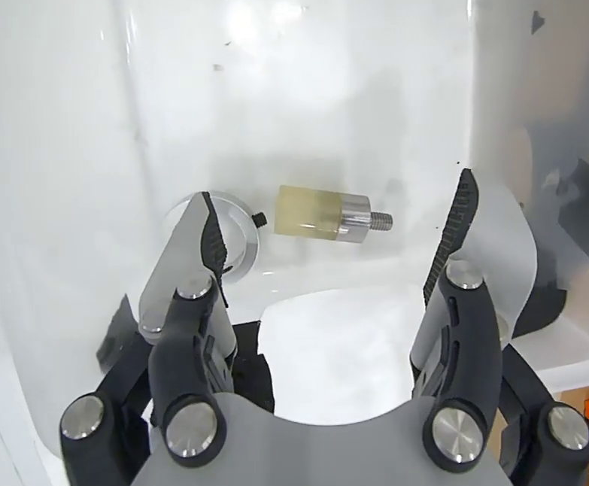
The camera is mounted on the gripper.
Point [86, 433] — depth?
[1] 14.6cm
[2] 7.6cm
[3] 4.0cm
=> [2] 7.6cm
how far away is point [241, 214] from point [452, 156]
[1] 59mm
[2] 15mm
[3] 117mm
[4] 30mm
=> [3] 117mm
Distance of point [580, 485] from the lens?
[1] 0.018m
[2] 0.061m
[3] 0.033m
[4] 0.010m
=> [2] 0.061m
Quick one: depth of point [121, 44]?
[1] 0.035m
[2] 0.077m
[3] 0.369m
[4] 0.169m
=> [4] 0.169m
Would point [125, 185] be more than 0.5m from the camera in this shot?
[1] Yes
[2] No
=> [2] No
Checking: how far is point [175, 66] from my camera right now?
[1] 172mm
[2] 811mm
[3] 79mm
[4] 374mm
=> [1] 172mm
